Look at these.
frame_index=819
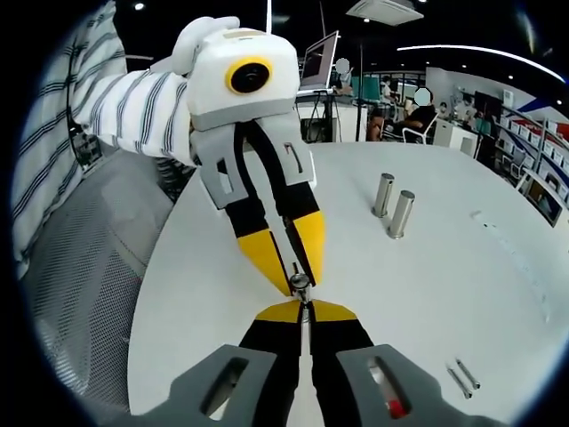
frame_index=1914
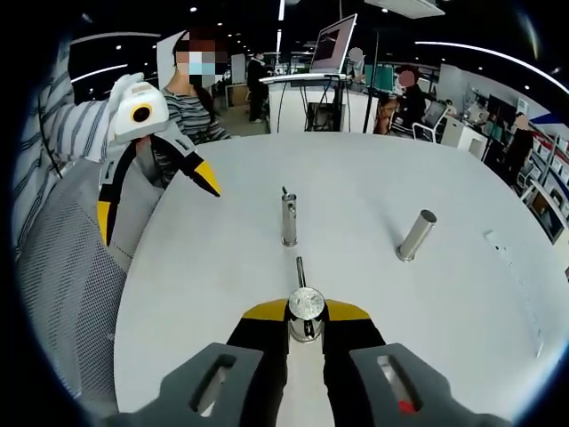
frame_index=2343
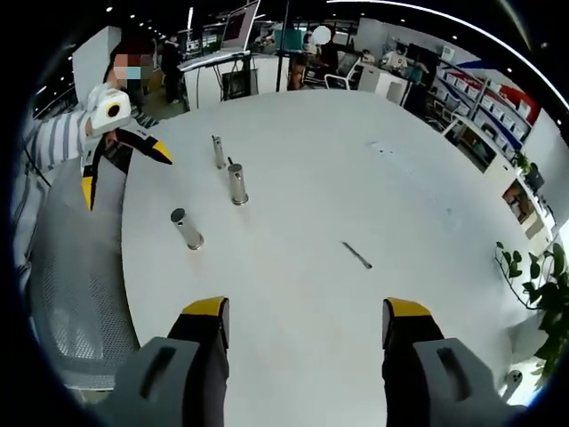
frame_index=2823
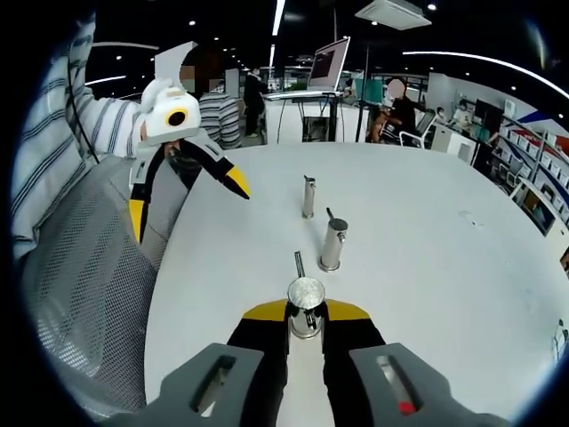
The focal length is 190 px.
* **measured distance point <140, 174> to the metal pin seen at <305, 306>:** 0.226 meters.
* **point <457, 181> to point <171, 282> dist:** 0.777 meters.
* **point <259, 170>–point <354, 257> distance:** 0.302 meters.
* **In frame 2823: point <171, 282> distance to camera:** 0.189 meters.
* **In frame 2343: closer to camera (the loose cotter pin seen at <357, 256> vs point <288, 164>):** The loose cotter pin seen at <357, 256>.
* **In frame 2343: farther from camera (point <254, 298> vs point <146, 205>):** Point <146, 205>.
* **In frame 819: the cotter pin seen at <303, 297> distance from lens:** 0.117 meters.
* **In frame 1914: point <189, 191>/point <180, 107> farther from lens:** Point <180, 107>.
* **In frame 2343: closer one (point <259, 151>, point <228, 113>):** Point <259, 151>.
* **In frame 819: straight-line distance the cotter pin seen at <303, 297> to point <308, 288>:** 0.007 meters.
